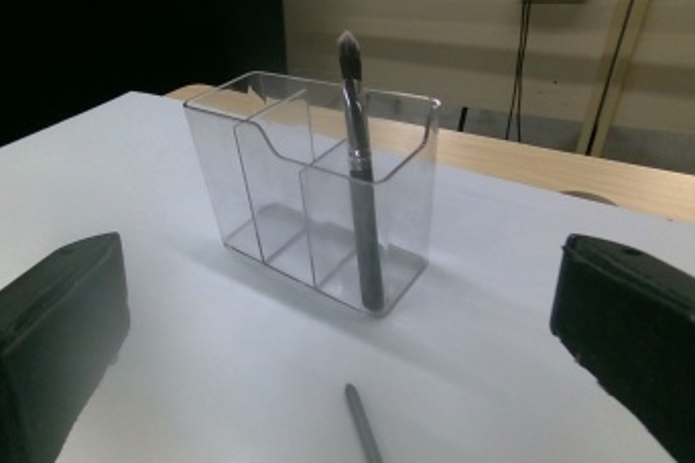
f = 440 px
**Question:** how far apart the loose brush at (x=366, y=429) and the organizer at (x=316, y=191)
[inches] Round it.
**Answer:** 4

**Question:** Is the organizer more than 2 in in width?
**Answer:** yes

